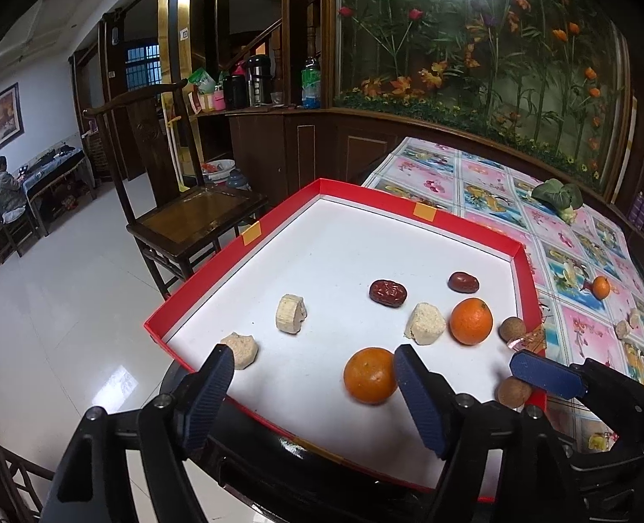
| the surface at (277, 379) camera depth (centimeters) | 15.0 |
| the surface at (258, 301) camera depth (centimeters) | 19.9 |
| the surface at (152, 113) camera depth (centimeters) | 73.7 |
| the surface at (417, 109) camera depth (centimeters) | 118.2 |
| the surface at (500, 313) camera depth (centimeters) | 19.4 |
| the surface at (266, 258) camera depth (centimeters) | 24.0 |
